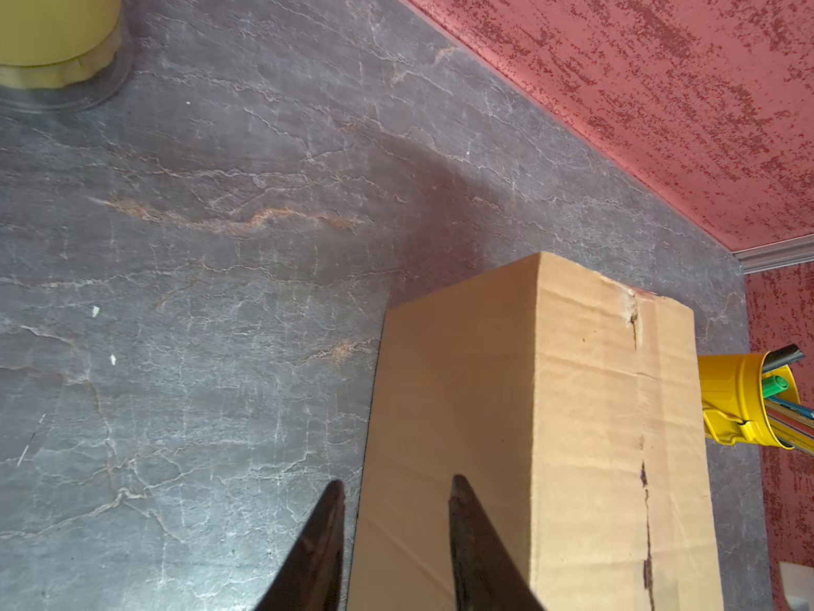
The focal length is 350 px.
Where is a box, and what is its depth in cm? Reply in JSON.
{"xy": [537, 384], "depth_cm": 14.1}
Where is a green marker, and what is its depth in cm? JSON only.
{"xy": [773, 384], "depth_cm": 34.0}
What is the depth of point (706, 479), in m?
0.188
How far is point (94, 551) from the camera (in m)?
0.193
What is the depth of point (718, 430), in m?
0.378
